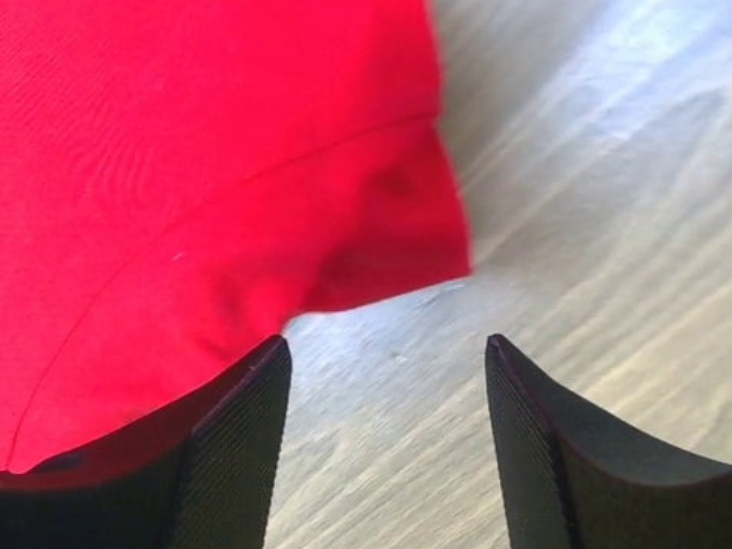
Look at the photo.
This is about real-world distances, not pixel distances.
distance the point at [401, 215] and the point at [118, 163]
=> Somewhere around 76 mm.
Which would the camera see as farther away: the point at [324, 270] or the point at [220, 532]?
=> The point at [324, 270] is the more distant one.
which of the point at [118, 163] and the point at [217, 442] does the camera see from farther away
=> The point at [118, 163] is the farther one.
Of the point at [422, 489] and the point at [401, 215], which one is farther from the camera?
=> The point at [422, 489], I'd say.
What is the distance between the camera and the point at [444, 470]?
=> It's 204 mm away.
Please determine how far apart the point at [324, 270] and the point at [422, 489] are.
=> Close to 90 mm.
